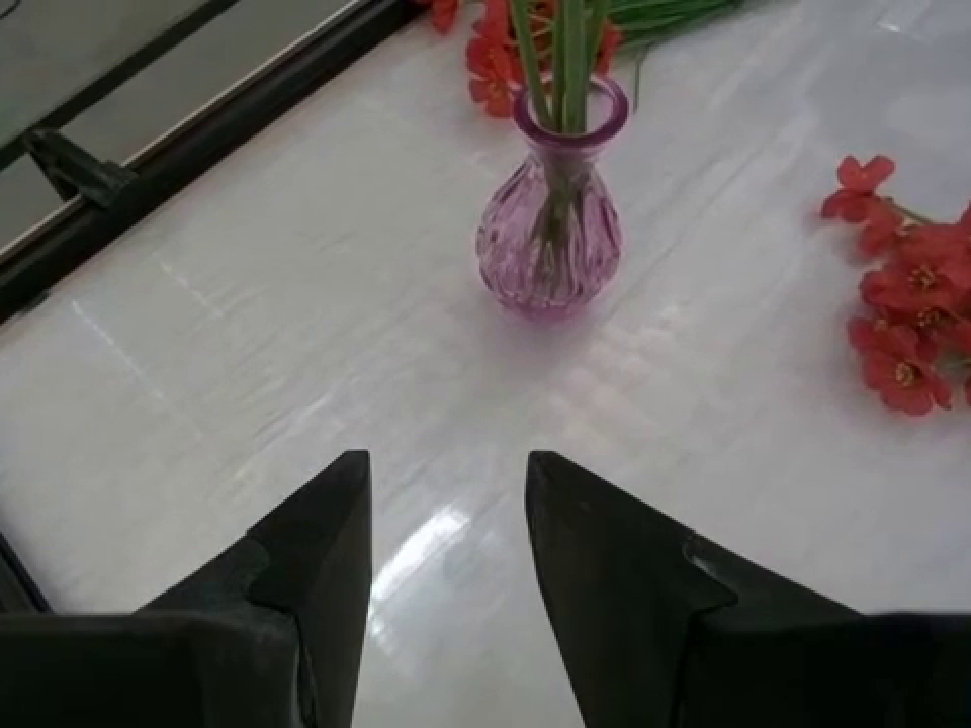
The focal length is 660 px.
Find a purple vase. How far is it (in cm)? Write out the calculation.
Position in the image: (551, 229)
Edge pixels: (495, 194), (610, 201)
Apparent span = sqrt((610 - 495)^2 + (201 - 194)^2) = 115 px
True span ≈ 4.5 cm
Depth = focal length * true span / apparent span = 660 * 4.5 / 115 = 25.8 cm
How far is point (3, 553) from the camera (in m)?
0.272
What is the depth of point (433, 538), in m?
0.265
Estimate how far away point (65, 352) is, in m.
0.324
